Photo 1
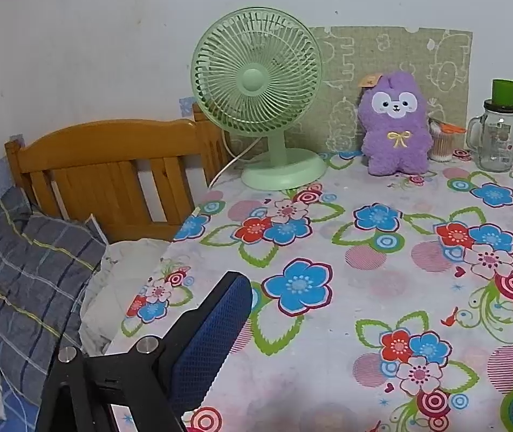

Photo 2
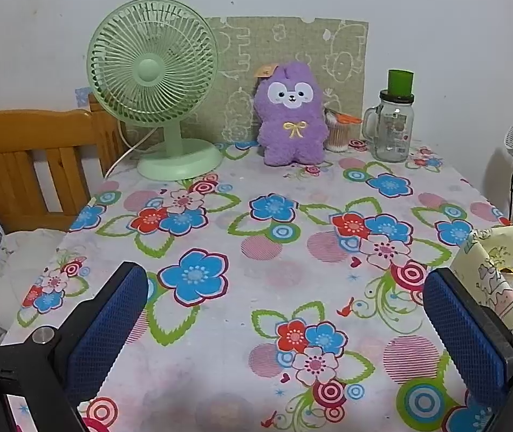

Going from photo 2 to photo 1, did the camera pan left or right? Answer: Left.
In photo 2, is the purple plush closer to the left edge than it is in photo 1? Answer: Yes.
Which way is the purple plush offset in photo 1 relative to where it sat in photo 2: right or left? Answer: Right.
